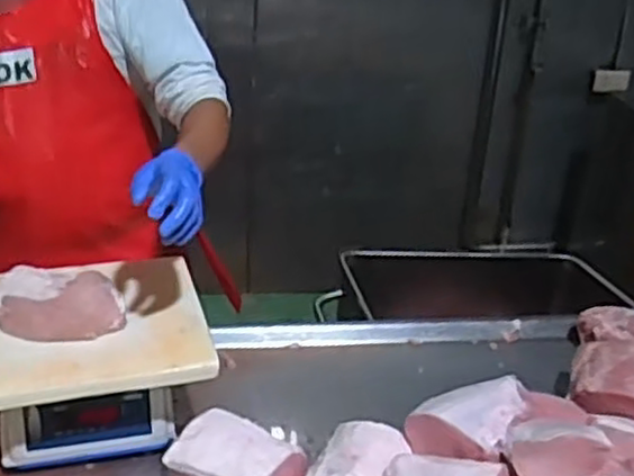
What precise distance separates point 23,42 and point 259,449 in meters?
0.816

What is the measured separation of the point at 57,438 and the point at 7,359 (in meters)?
0.142

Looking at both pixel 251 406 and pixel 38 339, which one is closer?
pixel 38 339

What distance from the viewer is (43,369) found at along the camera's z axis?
3.397 ft

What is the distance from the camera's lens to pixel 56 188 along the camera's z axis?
1.354 meters

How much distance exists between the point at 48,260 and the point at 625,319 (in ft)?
3.404

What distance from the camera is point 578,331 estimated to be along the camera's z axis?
1500 mm

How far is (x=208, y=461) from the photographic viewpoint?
1.052 metres

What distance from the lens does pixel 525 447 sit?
3.197ft

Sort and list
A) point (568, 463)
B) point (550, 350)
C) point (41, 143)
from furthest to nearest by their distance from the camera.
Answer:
point (550, 350) → point (41, 143) → point (568, 463)

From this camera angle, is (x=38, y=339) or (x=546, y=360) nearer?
(x=38, y=339)

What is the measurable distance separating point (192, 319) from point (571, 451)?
53.5cm

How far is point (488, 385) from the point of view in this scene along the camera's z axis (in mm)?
1120

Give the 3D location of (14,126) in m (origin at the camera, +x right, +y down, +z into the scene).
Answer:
(-0.515, -0.189, 1.344)

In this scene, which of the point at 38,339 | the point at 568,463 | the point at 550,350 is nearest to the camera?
the point at 568,463

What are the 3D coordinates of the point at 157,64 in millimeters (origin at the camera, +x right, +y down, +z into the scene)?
(-273, -297, 1355)

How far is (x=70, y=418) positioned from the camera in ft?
3.600

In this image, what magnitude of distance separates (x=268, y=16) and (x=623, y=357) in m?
1.748

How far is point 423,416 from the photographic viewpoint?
1.079m

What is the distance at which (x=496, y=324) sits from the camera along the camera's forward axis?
4.940 ft

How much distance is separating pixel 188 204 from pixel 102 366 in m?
0.242

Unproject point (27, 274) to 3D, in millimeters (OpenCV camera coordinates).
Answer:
(-403, 50, 1104)

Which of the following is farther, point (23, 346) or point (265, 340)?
point (265, 340)
